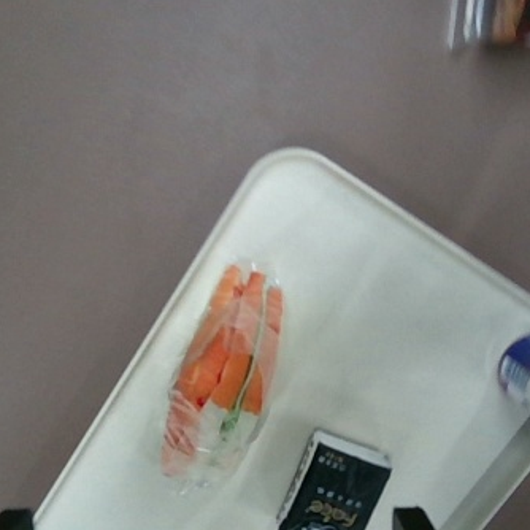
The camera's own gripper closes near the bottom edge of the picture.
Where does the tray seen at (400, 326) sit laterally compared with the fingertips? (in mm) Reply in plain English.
Measured left/right from the fingertips, the tray seen at (400, 326) sits 101 mm to the right.
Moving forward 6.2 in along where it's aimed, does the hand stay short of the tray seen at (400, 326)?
Yep
